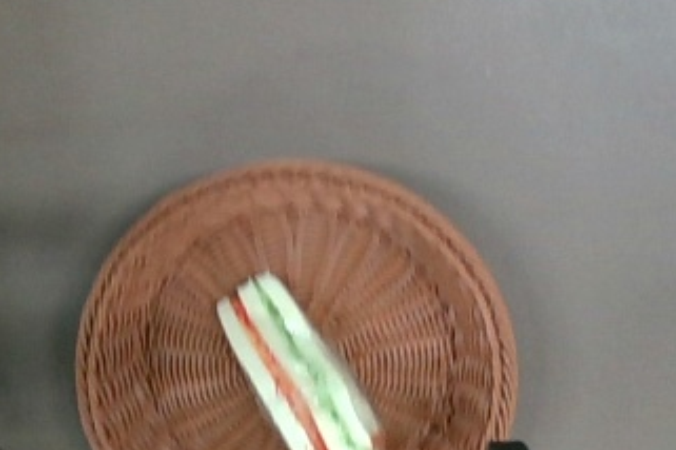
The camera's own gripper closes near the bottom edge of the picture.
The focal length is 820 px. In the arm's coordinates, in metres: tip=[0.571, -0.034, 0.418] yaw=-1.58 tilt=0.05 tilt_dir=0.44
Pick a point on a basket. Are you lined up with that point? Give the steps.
Basket: pixel (396, 291)
Where the gripper would land: (344, 193)
Error right in the picture ≈ 0.035 m
Error up in the picture ≈ -0.073 m
Picture right, in the arm's axes = (cos(yaw), sin(yaw)) = (cos(-1.58), sin(-1.58)) = (-0.009, -1.000)
Picture up, in the arm's axes = (-sin(yaw), cos(yaw)) = (1.000, -0.009)
Move = error right × picture right + error up × picture up = 0.035 × (-0.009, -1.000) + (-0.073) × (1.000, -0.009) = (-0.073, -0.034) m
New position = tip + move = (0.571, -0.034) + (-0.073, -0.034) = (0.498, -0.068) m
Length of the move = √((-0.073)² + (-0.034)²) = 0.081 m
Lined up (within 0.02 m)? 0.081 ≥ 0.02, so no
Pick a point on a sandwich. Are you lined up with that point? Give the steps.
Sandwich: pixel (308, 390)
Where the gripper would land: (344, 193)
Error right in the picture ≈ -0.022 m
Error up in the picture ≈ -0.116 m
Picture right, in the arm's axes = (cos(yaw), sin(yaw)) = (cos(-1.58), sin(-1.58)) = (-0.009, -1.000)
Picture up, in the arm's axes = (-sin(yaw), cos(yaw)) = (1.000, -0.009)
Move = error right × picture right + error up × picture up = -0.022 × (-0.009, -1.000) + (-0.116) × (1.000, -0.009) = (-0.116, 0.023) m
New position = tip + move = (0.571, -0.034) + (-0.116, 0.023) = (0.455, -0.011) m
Length of the move = √((-0.116)² + 0.023²) = 0.118 m
Lined up (within 0.02 m)? 0.118 ≥ 0.02, so no
